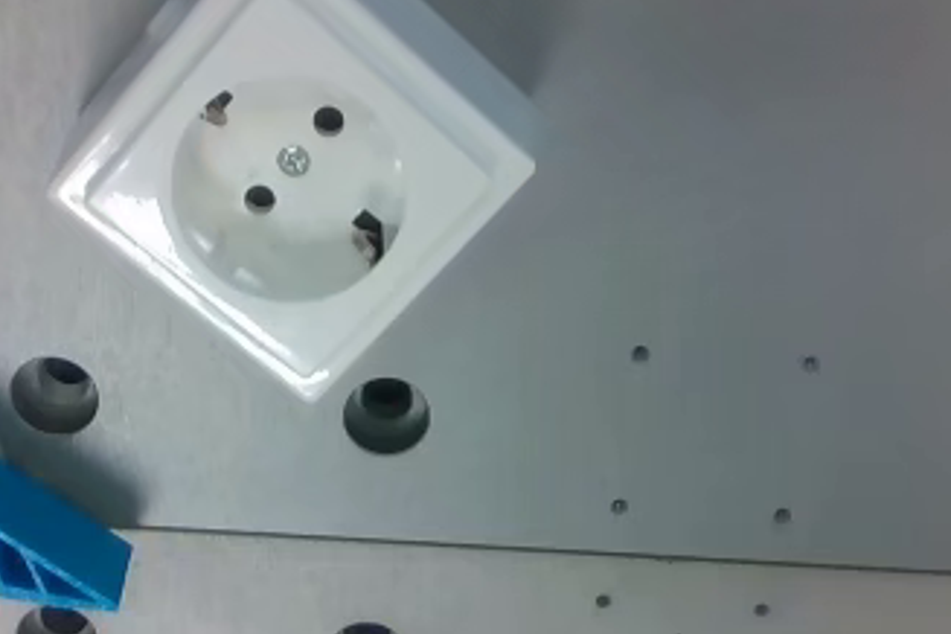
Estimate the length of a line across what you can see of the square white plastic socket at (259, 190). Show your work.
Real span ≈ 6.7 cm
Opposite edges: (172, 291), (423, 5)
Apparent span = √((423 - 172)² + (291 - 5)²) = 381 px
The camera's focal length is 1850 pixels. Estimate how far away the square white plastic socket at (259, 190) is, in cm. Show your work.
Distance from the camera = focal length × real span / apparent span = 1850 × 6.7 / 381 = 32.5 cm
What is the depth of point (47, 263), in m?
0.362
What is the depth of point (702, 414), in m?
0.383
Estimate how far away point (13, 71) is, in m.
0.343
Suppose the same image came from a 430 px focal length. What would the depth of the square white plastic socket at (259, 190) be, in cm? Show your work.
Distance from the camera = focal length × real span / apparent span = 430 × 6.7 / 381 = 7.6 cm
